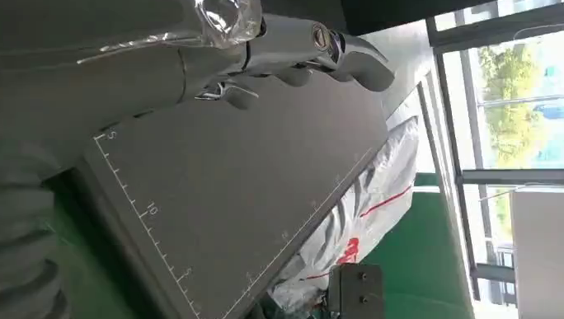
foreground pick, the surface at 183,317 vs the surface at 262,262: The surface at 183,317.
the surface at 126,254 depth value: 218 mm.
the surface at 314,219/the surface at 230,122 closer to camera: The surface at 230,122.
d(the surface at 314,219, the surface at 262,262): 76 mm.
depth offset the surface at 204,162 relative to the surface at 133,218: 42 mm.
